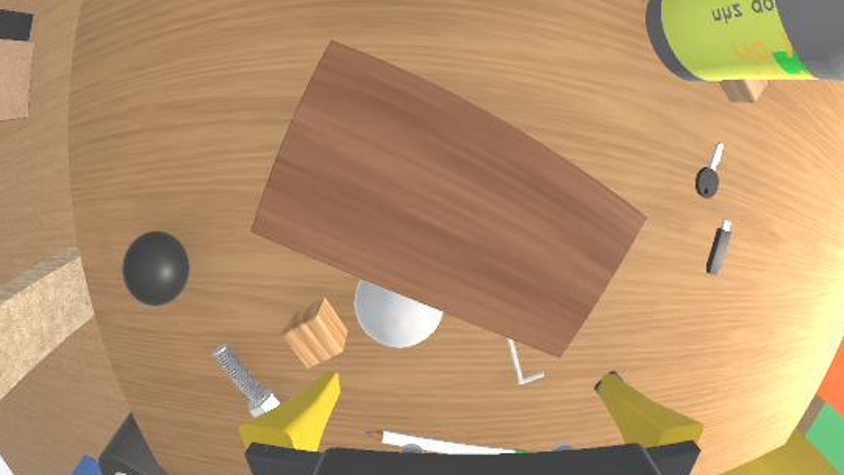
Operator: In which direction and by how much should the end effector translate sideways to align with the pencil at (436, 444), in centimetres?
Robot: Left by 1.7 centimetres
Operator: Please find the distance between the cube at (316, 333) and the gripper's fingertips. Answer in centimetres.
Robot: About 8.8 centimetres
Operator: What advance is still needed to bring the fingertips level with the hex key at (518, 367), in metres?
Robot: About 0.086 metres
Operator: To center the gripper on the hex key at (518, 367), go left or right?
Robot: Right
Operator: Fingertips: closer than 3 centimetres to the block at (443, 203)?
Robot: No
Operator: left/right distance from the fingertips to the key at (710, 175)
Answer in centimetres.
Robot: Right by 15.9 centimetres
